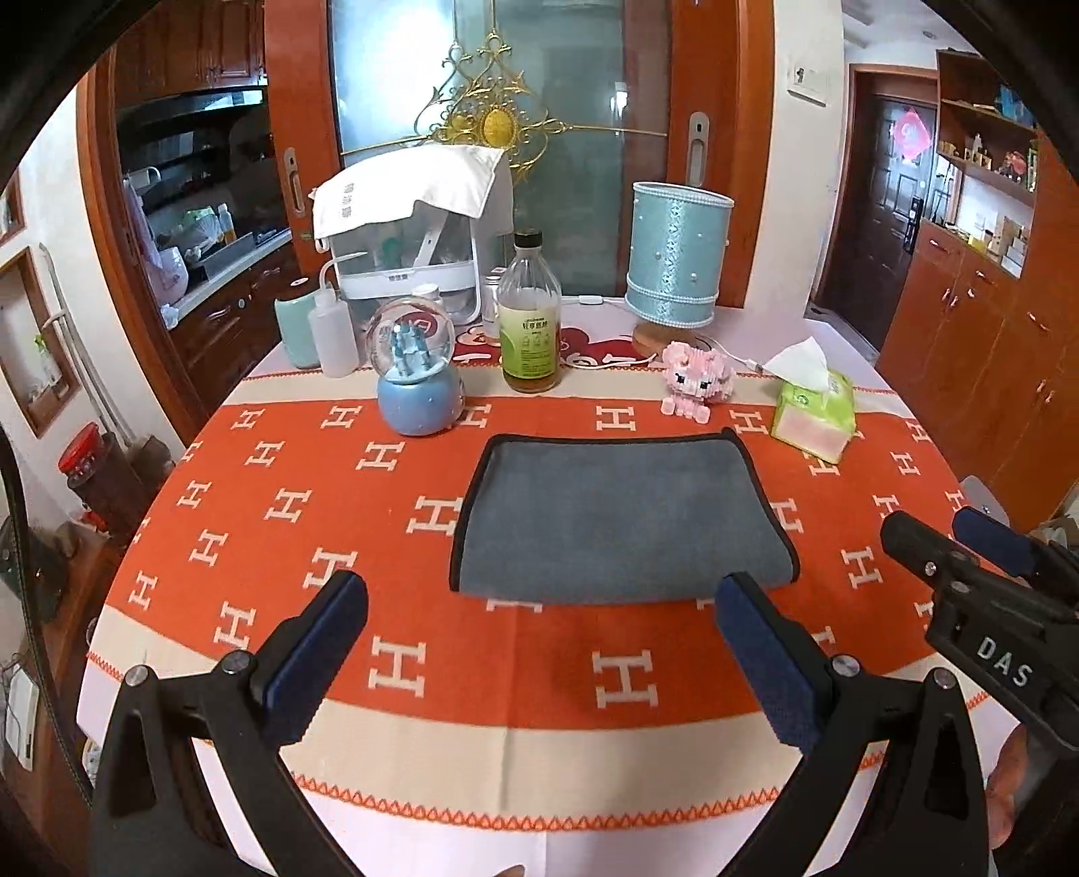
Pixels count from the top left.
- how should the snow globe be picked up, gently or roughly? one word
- gently
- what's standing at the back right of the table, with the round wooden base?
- a light blue table lamp
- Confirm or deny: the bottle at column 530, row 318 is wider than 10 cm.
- No
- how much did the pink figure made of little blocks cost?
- can't tell from the photo
